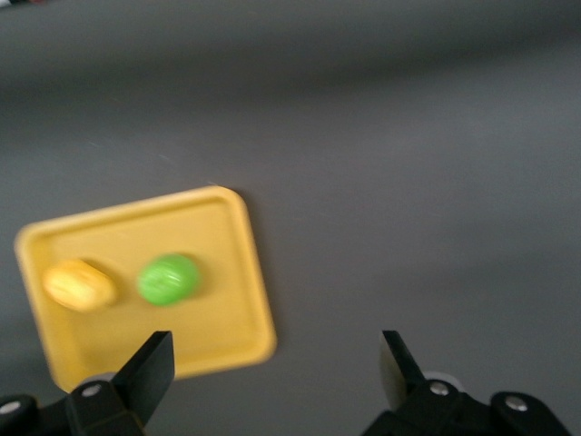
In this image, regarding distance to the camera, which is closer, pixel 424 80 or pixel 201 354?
pixel 424 80

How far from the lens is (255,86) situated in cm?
50.5

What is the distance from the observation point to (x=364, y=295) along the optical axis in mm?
541

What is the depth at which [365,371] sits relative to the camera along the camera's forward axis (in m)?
0.554

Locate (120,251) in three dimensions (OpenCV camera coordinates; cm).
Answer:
(-26.0, 4.8, 52.7)

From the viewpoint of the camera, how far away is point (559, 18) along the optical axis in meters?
0.505

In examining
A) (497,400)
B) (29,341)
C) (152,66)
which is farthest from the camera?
(29,341)

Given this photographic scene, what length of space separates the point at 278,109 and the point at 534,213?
0.420 meters

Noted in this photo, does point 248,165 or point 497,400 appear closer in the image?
point 497,400

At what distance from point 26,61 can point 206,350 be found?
49.6 centimetres

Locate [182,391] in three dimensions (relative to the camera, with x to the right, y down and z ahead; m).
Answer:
(-0.174, 0.271, 0.551)

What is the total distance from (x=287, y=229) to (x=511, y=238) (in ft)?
1.135

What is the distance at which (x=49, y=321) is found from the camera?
0.517 metres

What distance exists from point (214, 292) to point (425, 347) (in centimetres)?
34.1

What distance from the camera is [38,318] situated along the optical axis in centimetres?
51.0

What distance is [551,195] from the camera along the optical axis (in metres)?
0.532

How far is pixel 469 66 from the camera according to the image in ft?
1.670

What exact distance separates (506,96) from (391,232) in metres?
0.262

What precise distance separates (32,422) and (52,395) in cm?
58.6

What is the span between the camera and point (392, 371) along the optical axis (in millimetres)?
127

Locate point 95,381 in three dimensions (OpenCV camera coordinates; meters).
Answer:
(-0.063, 0.052, 0.111)

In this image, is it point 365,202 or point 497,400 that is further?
point 365,202

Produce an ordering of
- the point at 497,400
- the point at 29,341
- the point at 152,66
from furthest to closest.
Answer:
the point at 29,341
the point at 152,66
the point at 497,400
